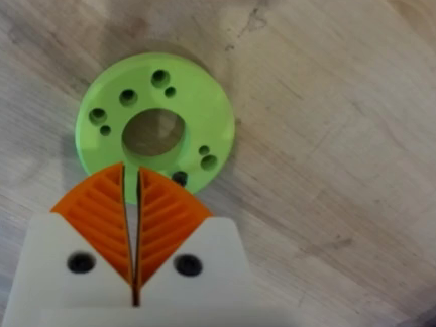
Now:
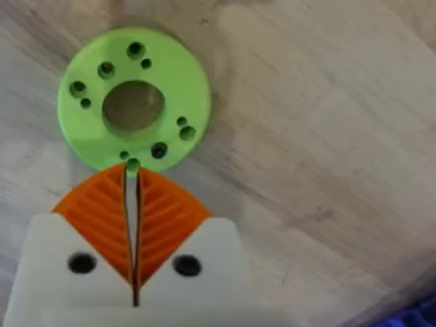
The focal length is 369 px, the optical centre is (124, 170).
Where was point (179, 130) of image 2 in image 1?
[200, 159]
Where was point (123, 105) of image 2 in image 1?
[142, 131]
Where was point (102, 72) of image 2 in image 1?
[124, 99]
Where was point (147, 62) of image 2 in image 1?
[171, 90]
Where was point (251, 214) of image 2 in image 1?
[268, 241]
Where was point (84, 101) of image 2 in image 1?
[104, 128]
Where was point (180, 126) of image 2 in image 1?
[202, 155]
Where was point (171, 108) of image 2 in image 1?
[193, 136]
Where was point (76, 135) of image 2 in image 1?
[93, 161]
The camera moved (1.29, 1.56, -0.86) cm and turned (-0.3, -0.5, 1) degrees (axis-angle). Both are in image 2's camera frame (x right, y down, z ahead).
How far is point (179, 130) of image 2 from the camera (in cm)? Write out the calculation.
In image 1: (200, 159)
Lens distortion: small
Without the rotation = (200, 159) rotated by (0.3, 0.5, -1) degrees = (203, 156)
Disparity in y = 156 - 130 = 26 px
Pixels from centre = 156 - 170 = -14 px
Depth = (focal length · move down - pixels from centre · move ahead) / disparity = (369 · 1.56 - (-14) · (-0.86)) / 26 = (575.64 - 12.04) / 26 = 563.6 / 26 = 21.7 cm
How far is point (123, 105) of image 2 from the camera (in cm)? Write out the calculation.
In image 1: (142, 131)
Lens distortion: small
Without the rotation = (142, 131) rotated by (0.3, 0.5, -1) degrees = (145, 129)
Disparity in y = 129 - 105 = 24 px
Pixels from centre = 129 - 170 = -41 px
Depth = (focal length · move down - pixels from centre · move ahead) / disparity = (369 · 1.56 - (-41) · (-0.86)) / 24 = (575.64 - 35.26) / 24 = 540.38 / 24 = 22.5 cm
